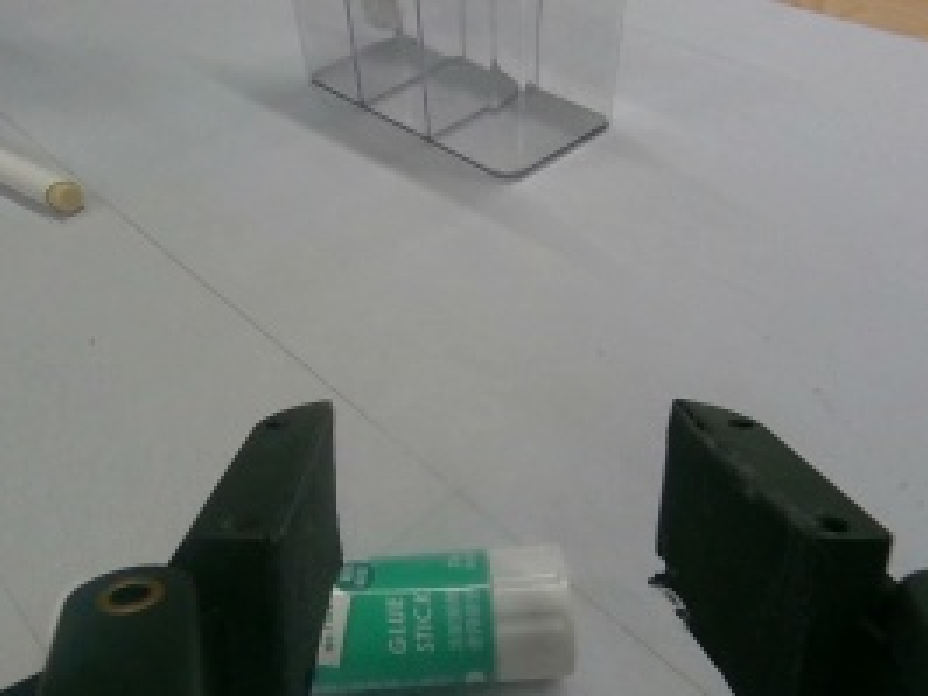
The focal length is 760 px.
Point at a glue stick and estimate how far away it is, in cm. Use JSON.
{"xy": [442, 620], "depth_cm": 13.7}
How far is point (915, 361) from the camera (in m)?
0.201
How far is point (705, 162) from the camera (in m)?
0.269
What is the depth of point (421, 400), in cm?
20.3
